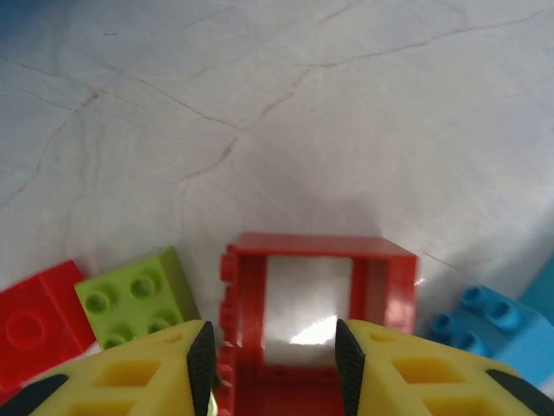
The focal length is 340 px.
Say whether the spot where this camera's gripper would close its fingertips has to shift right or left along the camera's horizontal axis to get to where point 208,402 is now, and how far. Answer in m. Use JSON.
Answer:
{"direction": "left", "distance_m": 0.017}

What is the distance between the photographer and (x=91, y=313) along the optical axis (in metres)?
0.114

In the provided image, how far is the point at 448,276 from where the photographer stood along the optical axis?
13.8 centimetres

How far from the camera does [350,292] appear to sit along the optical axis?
13.7 cm

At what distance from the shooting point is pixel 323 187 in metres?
0.133

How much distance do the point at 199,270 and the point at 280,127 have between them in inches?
2.54

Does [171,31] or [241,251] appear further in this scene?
[171,31]

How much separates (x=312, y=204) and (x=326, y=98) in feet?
0.134

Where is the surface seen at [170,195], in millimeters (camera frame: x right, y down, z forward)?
(-40, -5, 132)

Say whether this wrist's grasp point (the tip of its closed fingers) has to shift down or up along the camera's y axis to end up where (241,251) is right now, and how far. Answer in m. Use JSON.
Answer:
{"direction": "up", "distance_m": 0.022}

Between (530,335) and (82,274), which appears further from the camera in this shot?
(82,274)

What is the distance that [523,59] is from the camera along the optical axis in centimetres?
13.0

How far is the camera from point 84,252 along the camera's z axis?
0.437 feet

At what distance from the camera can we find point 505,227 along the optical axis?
13.7cm

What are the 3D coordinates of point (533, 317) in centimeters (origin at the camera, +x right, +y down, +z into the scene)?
(8.5, 3.5, 10.9)

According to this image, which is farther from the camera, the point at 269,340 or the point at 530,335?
the point at 269,340

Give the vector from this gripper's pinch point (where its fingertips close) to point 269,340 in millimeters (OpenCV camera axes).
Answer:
(-2, 18, 46)

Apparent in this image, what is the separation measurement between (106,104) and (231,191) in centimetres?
5.7

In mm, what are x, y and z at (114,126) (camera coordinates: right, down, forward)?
(-60, -32, 129)

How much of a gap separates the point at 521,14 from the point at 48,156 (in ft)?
0.619

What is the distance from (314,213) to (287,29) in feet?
0.231

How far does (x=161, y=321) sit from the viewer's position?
115mm

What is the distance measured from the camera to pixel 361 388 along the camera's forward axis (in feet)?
0.229

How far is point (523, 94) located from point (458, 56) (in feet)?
0.099

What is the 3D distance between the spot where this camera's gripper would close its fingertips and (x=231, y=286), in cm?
2.9
